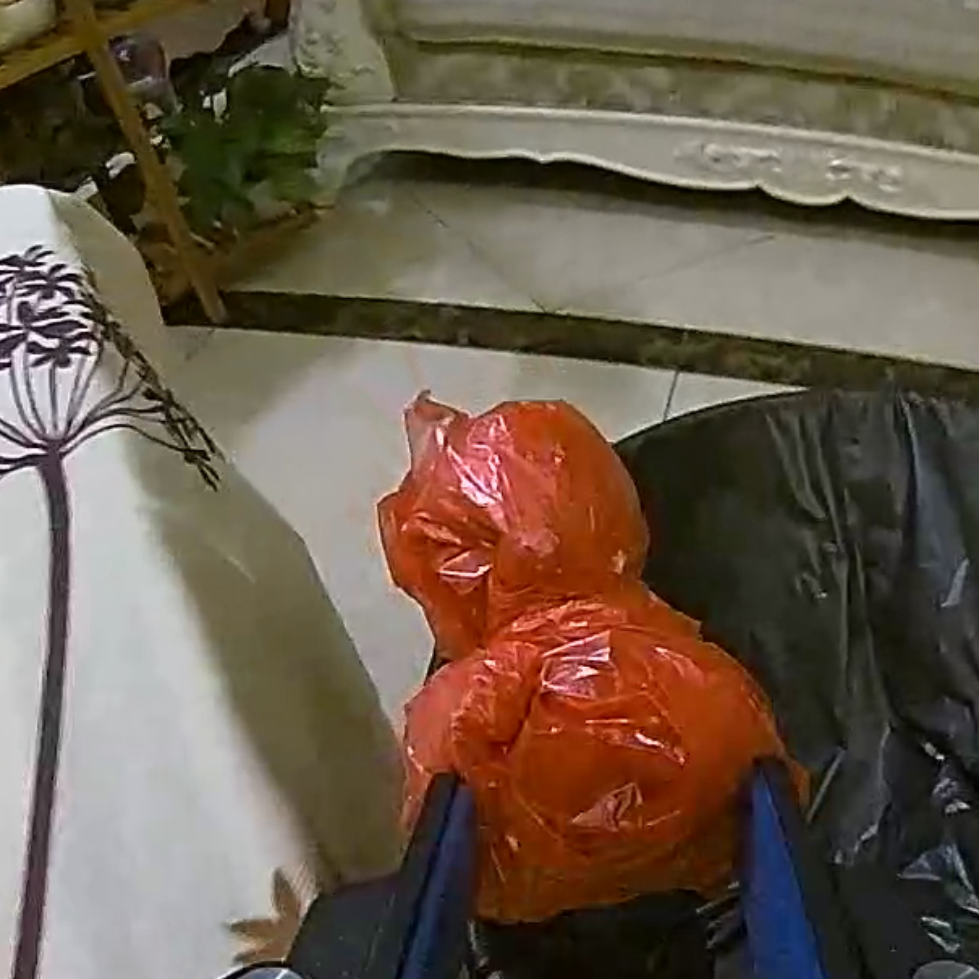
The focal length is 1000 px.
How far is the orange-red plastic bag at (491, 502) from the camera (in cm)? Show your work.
Physical size ≈ 3.7 cm
Edge pixels: (383, 551), (611, 450)
Apparent size = √((611 - 383)² + (551 - 450)²) = 249 px
Depth = focal length × physical size / apparent size = 1000 × 3.7 / 249 = 14.9 cm
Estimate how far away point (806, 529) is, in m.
0.337
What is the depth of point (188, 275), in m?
1.293
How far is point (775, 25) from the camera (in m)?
1.217
